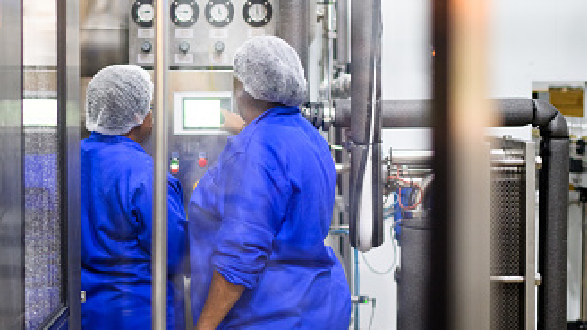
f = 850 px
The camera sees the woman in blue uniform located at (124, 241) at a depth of two hundred ninety centimetres.
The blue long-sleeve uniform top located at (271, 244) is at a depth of two hundred sixty-seven centimetres.
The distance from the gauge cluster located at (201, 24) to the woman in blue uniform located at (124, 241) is ninety-nine centimetres.
